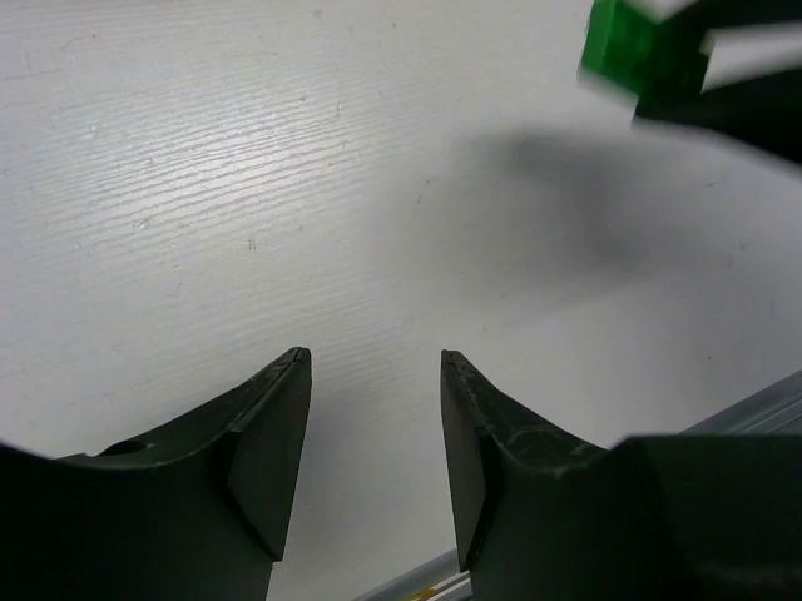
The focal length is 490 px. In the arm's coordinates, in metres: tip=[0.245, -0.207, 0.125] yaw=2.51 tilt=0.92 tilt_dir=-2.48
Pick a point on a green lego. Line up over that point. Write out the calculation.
Green lego: pixel (647, 56)
Where the gripper would land: (311, 334)
Error right in the picture: about 0.109 m
Error up in the picture: about 0.111 m
Picture right, in the arm's axes = (cos(yaw), sin(yaw)) = (cos(2.51), sin(2.51)) = (-0.807, 0.590)
Picture up, in the arm's axes = (-sin(yaw), cos(yaw)) = (-0.590, -0.807)
Move = error right * picture right + error up * picture up = 0.109 * (-0.807, 0.590) + 0.111 * (-0.590, -0.807) = (-0.153, -0.025) m
New position = tip + move = (0.245, -0.207) + (-0.153, -0.025) = (0.092, -0.232) m
Length of the move = sqrt((-0.153)^2 + (-0.025)^2) = 0.155 m
Lined up before moving (within 0.02 m)? 0.155 >= 0.02, so no
